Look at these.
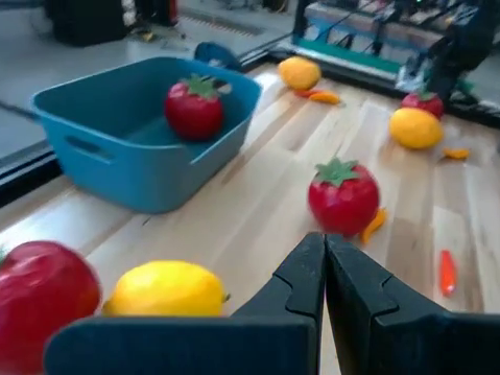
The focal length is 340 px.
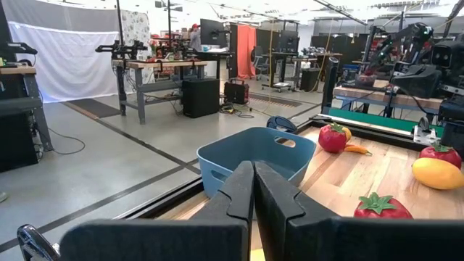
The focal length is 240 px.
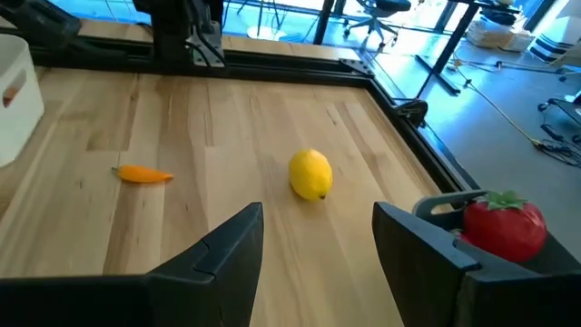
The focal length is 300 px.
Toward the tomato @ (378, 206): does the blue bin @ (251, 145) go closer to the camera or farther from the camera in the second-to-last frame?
Closer
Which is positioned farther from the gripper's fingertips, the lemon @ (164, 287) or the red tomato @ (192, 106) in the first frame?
The red tomato
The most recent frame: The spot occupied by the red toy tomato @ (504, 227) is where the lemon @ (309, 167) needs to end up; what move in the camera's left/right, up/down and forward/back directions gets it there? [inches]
Right 6.7 in, down 2.1 in, back 2.9 in
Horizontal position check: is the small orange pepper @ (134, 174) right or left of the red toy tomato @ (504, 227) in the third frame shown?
Left
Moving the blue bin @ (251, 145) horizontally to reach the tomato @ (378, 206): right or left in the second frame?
Right
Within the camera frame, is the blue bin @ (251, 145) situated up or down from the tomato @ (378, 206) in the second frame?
Up
